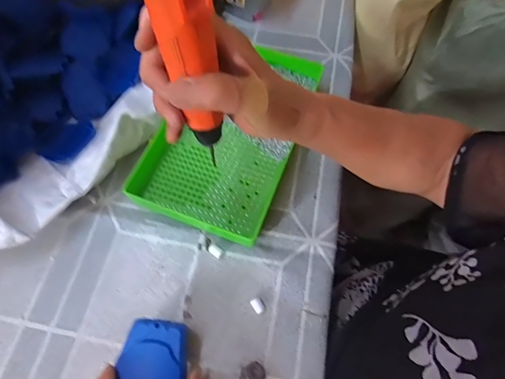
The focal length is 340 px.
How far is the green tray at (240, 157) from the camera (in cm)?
39.3
